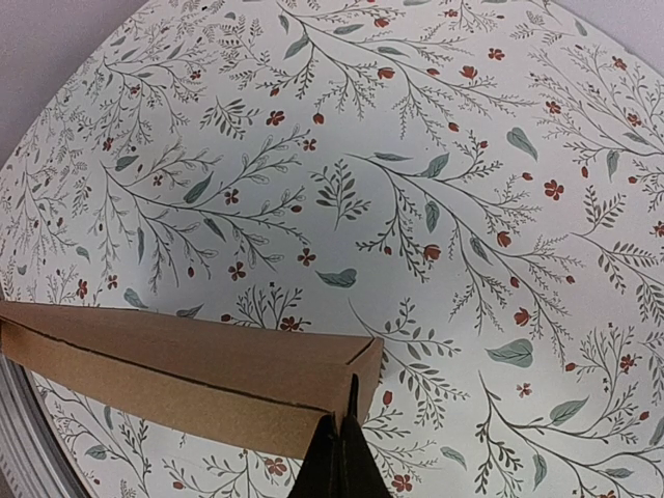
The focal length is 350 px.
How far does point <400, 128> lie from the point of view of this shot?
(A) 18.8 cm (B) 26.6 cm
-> B
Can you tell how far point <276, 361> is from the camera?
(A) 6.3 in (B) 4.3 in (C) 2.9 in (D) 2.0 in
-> B
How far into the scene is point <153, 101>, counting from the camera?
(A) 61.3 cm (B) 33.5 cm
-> B
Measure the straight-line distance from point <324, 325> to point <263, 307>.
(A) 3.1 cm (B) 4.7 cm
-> B
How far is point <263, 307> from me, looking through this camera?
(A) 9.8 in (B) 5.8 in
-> A
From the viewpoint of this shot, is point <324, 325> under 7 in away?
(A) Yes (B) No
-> B
